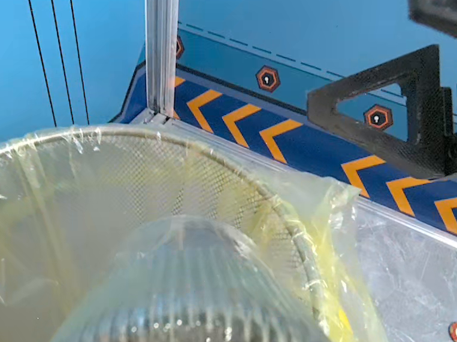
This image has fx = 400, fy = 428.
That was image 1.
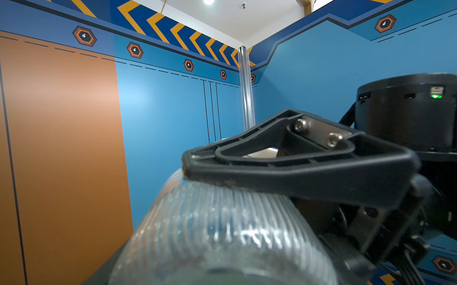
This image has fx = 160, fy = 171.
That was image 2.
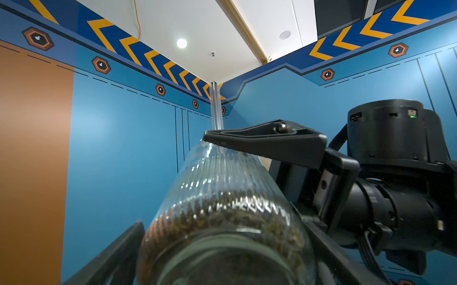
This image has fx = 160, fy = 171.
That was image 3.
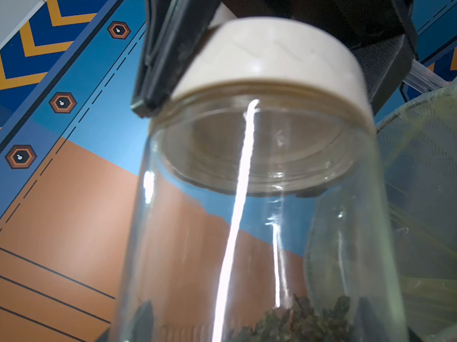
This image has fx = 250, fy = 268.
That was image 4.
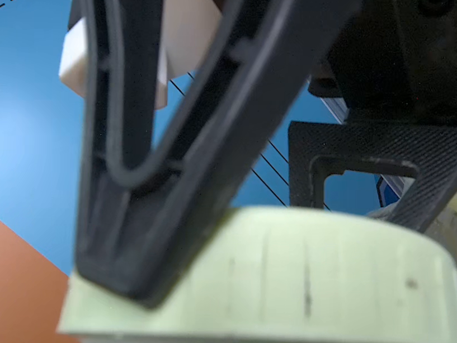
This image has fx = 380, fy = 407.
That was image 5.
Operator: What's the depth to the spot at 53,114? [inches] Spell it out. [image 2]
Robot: Fourteen inches.
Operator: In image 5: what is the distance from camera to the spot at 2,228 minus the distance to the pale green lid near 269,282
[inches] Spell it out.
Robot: Seventeen inches.
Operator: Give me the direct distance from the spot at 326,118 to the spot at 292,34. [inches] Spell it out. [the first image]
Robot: Twenty inches.
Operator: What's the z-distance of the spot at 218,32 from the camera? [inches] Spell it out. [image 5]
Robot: Two inches.
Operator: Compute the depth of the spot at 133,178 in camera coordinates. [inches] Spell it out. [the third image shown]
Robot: Nineteen inches.
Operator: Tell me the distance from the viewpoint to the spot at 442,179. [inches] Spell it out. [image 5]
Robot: Four inches.
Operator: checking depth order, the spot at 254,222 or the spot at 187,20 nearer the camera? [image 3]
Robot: The spot at 254,222.
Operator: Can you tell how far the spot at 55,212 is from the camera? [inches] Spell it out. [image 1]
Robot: Twelve inches.
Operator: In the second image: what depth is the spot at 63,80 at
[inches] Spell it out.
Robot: Fifteen inches.
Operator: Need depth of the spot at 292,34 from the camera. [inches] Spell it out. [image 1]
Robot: Twenty-seven inches.
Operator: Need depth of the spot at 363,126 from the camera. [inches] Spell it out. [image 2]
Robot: Five inches.
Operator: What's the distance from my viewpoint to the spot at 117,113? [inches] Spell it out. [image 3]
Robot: Eighteen inches.
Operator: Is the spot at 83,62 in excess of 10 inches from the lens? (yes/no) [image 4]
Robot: Yes.
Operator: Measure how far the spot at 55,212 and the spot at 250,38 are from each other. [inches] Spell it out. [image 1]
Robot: Twenty inches.
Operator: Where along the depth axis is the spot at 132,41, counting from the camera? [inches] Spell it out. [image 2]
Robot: Nineteen inches.
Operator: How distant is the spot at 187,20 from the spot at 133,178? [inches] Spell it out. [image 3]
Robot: Seventy-four inches.
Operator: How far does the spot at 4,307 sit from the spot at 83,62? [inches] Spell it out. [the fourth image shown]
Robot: Seventeen inches.
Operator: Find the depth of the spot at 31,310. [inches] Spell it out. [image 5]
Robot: Eighteen inches.
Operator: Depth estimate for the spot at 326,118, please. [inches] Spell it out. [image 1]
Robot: Nine inches.
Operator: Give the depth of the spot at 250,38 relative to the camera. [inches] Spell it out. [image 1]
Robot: Twenty-nine inches.
